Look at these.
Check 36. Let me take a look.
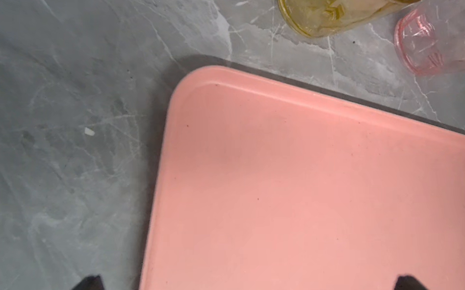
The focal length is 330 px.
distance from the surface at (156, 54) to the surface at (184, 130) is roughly 0.052 metres
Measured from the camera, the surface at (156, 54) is 0.221 metres away.
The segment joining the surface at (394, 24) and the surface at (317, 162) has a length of 0.169 metres.
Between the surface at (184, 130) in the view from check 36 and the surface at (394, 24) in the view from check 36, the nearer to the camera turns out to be the surface at (184, 130) in the view from check 36.
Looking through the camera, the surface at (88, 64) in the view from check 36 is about 0.205 metres away.
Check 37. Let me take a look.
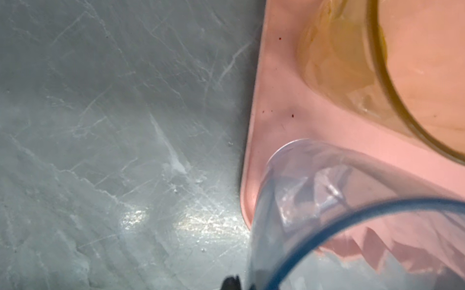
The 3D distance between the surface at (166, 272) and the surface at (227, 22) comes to 0.167 metres.
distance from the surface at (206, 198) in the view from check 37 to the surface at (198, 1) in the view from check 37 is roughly 0.126 metres
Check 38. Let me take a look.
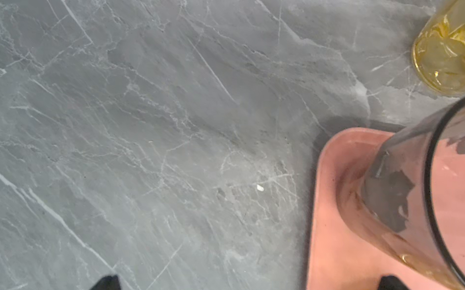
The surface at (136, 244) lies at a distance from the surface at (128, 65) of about 0.131 metres.
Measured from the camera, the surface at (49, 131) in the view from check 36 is 0.195 metres away.
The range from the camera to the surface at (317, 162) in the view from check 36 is 0.260 metres.
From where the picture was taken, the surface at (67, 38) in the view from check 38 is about 0.276 metres away.
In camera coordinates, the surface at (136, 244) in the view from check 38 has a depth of 0.256 metres.
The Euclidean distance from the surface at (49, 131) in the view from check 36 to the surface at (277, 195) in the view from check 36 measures 0.150 metres.
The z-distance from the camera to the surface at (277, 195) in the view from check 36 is 0.244 metres.
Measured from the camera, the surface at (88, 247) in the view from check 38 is 0.256 metres away.
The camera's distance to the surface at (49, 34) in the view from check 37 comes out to 0.215 metres.
